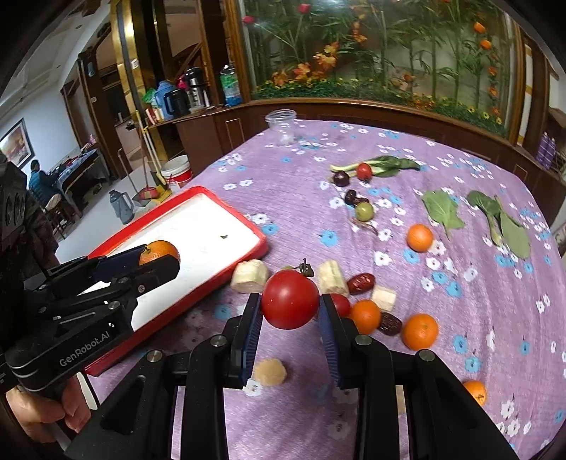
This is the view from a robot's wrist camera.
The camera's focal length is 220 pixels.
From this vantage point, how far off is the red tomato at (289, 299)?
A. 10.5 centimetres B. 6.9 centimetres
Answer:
A
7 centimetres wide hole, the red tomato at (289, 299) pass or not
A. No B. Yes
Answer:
B
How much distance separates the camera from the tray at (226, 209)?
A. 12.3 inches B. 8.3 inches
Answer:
A
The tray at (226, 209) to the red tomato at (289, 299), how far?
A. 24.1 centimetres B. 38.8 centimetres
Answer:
A
